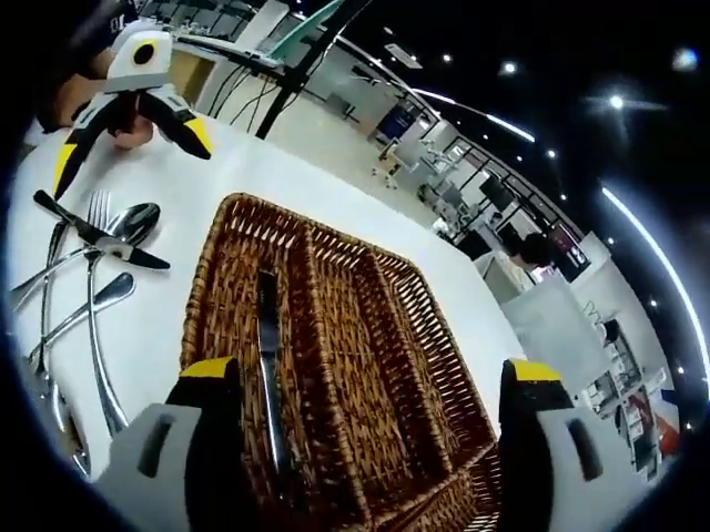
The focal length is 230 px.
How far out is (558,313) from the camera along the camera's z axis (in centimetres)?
61.6

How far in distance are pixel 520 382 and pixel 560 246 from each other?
2.959 m

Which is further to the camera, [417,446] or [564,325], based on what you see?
[564,325]

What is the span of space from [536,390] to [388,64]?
6.382 meters

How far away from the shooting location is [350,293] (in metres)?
0.260

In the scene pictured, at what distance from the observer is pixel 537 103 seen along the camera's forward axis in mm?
2302

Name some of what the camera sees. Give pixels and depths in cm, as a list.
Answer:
- basket (366,321): 24.0 cm

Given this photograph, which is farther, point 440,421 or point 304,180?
point 304,180

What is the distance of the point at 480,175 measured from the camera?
4.721 metres

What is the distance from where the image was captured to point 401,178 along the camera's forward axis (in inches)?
174.64

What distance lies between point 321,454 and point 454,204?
5.151 m

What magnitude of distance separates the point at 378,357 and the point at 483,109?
17.664 ft

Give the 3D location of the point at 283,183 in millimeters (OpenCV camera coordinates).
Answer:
(-136, -118, 344)

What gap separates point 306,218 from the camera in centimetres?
22.5

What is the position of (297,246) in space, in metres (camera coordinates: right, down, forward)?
(-0.070, -0.011, 0.224)

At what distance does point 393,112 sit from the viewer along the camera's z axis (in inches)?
191.44

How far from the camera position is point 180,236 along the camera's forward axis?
0.545 ft

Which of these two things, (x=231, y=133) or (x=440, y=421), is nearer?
(x=440, y=421)
